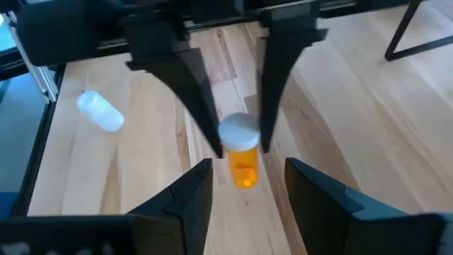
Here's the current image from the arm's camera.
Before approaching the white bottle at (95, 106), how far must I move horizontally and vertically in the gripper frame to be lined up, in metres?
0.187 to the left, 0.023 down
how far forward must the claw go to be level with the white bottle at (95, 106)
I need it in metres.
0.190
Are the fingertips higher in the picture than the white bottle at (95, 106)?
no
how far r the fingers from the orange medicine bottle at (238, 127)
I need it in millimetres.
30
